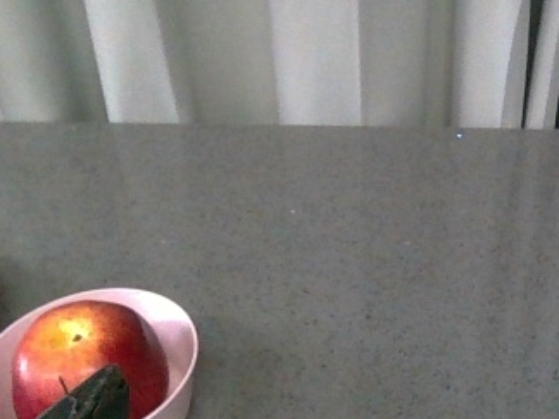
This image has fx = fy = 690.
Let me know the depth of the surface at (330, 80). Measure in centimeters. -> Roughly 71.0 centimeters.
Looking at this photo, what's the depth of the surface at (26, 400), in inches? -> Roughly 13.9 inches.
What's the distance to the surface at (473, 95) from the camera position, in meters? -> Roughly 0.682 meters.
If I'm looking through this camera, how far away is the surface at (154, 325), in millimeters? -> Roughly 433 millimeters.
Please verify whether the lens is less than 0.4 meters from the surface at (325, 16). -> No.
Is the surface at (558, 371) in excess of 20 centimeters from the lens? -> Yes.
